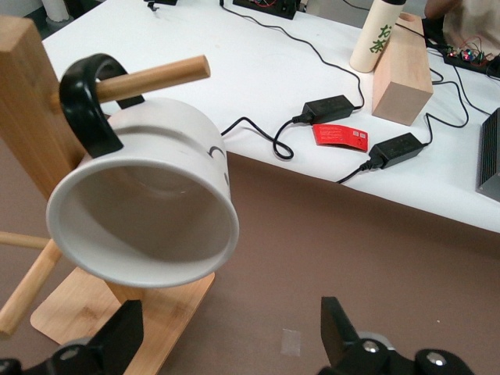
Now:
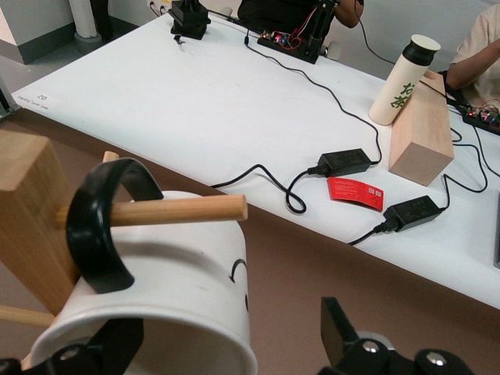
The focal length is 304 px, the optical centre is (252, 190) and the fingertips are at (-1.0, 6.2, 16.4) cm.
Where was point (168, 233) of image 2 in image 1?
[151, 119]
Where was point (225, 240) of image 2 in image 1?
[201, 129]
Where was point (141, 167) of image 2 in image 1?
[117, 64]
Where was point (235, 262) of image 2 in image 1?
[212, 147]
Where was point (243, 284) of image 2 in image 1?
[221, 164]
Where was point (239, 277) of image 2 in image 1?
[217, 157]
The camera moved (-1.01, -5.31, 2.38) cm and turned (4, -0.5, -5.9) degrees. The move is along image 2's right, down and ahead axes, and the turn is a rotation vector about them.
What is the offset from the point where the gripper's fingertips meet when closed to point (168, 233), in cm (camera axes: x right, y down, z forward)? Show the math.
Match in image 1: (151, 119)
Lens distortion: small
Corrected for the turn = (151, 119) rotated by (-4, 0.5, 5.9) degrees = (162, 132)
Parallax in y = 132 - 233 = -101 px
Pixels from centre = 132 - 190 = -58 px
Depth = (focal length × move down - pixels from centre × move ahead) / parallax = (304 × (-5.31) - (-58) × 2.38) / (-101) = (-1614.24 - (-138.04)) / (-101) = -1476.2 / (-101) = 14.6 cm
Right of the camera = (x - centre x) × depth / focal length = (168 - 252) × 14.6 / 304 = -4.0 cm
Down from the camera = (y - centre y) × depth / focal length = (233 - 190) × 14.6 / 304 = 2.1 cm
From the fingertips = (right, down, depth) - fingertips = (-4.0, 2.1, 14.6) - (-1.0, 6.2, 16.4) = (-3.0, -4.1, -1.8) cm
Between the fingers? no
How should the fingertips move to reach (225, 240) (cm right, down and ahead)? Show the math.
Match in image 1: (201, 129)
Lens distortion: small
Corrected for the turn = (201, 129) rotated by (-4, 0.5, 5.9) degrees = (210, 146)
Parallax in y = 146 - 240 = -94 px
Pixels from centre = 146 - 190 = -44 px
Depth = (focal length × move down - pixels from centre × move ahead) / parallax = (304 × (-5.31) - (-44) × 2.38) / (-94) = (-1614.24 - (-104.72)) / (-94) = -1509.52 / (-94) = 16.1 cm
Right of the camera = (x - centre x) × depth / focal length = (225 - 252) × 16.1 / 304 = -1.4 cm
Down from the camera = (y - centre y) × depth / focal length = (240 - 190) × 16.1 / 304 = 2.6 cm
From the fingertips = (right, down, depth) - fingertips = (-1.4, 2.6, 16.1) - (-1.0, 6.2, 16.4) = (-0.4, -3.6, -0.3) cm
Between the fingers? no
